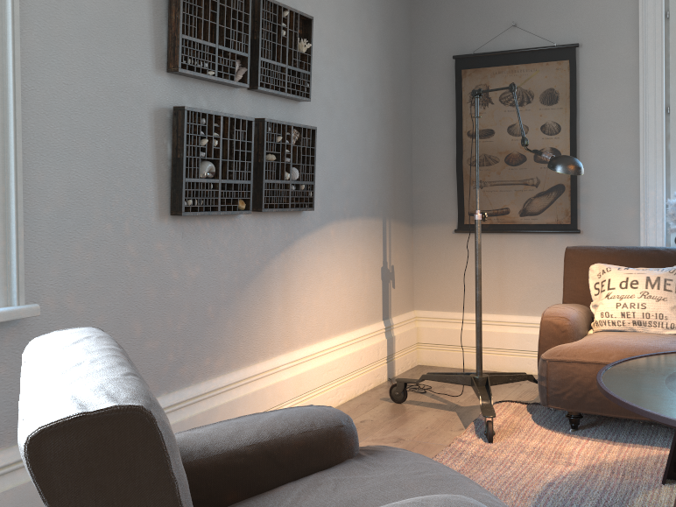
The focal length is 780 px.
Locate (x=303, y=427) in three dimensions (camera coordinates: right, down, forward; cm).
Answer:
(-8, 41, 188)

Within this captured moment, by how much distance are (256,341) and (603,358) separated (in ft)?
5.02

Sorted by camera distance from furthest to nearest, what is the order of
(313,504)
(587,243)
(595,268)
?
(587,243) > (595,268) > (313,504)

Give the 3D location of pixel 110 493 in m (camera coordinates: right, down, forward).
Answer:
(-0.31, 0.32, 1.08)

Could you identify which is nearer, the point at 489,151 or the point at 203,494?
the point at 203,494

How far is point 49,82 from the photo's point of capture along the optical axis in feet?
8.03

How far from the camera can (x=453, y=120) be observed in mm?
4973

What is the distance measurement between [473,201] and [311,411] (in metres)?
3.19

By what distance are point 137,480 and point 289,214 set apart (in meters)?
2.70

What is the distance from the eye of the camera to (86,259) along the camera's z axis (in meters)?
2.61

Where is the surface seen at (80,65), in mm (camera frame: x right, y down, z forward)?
(-848, -620, 2557)

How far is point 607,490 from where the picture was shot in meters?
2.79

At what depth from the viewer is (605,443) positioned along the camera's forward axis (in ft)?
11.1

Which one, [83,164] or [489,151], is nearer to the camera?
[83,164]

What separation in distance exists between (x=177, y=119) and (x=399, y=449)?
1574 mm

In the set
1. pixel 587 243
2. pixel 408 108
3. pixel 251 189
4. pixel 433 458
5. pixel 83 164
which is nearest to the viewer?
pixel 83 164

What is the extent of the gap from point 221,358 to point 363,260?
1416 millimetres

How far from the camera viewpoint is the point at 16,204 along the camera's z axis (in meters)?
2.31

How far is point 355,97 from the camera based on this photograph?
4359 millimetres

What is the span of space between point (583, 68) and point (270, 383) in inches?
105

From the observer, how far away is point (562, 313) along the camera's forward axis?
3646mm

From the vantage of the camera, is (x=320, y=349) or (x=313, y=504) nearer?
(x=313, y=504)

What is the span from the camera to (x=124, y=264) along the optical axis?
277 centimetres
